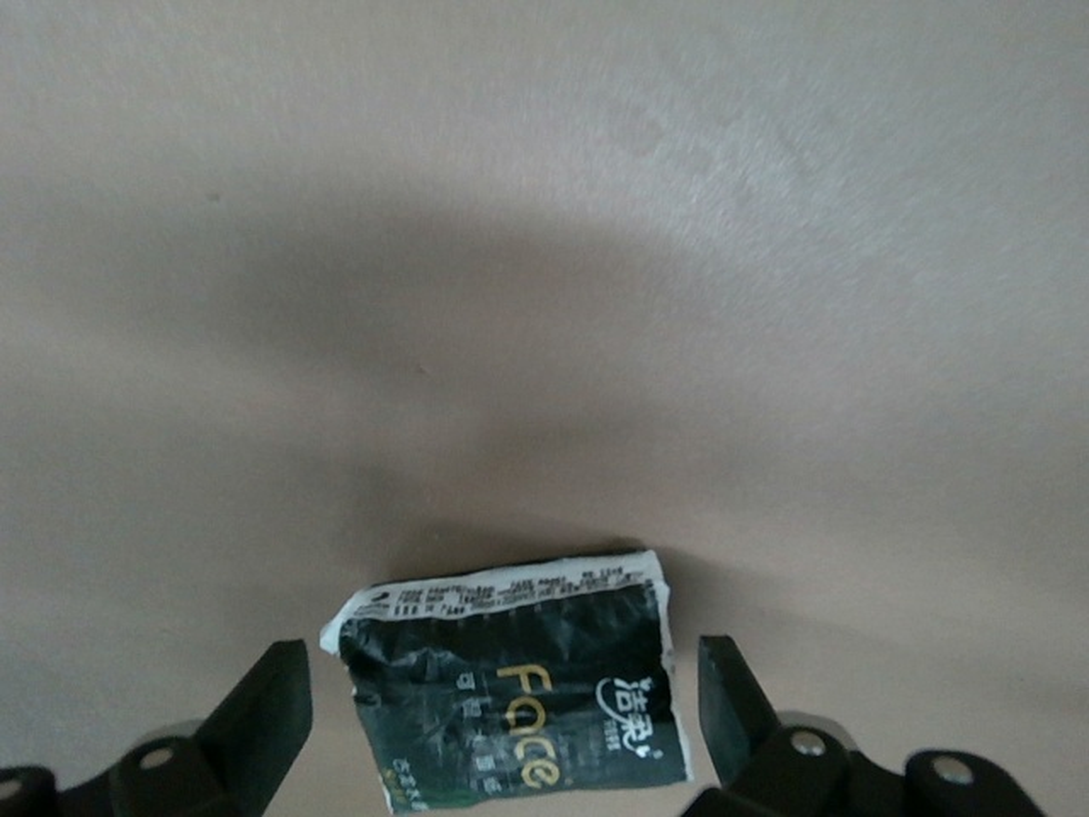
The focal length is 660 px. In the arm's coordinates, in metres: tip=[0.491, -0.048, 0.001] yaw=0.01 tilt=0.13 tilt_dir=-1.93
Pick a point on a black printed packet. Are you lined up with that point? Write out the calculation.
Black printed packet: at (513, 698)
Where the gripper would land: (505, 650)
Error right in the picture: about 0.004 m
Error up in the picture: about 0.004 m
Picture right, in the arm's axes = (cos(yaw), sin(yaw)) = (cos(0.01), sin(0.01)) = (1.000, 0.010)
Picture up, in the arm's axes = (-sin(yaw), cos(yaw)) = (-0.010, 1.000)
Move = error right * picture right + error up * picture up = 0.004 * (1.000, 0.010) + 0.004 * (-0.010, 1.000) = (0.004, 0.004) m
Target = tip + move = (0.491, -0.048) + (0.004, 0.004) = (0.495, -0.044) m
Length of the move = sqrt(0.004^2 + 0.004^2) = 0.006 m
Lined up (within 0.02 m)? 0.006 < 0.02, so yes
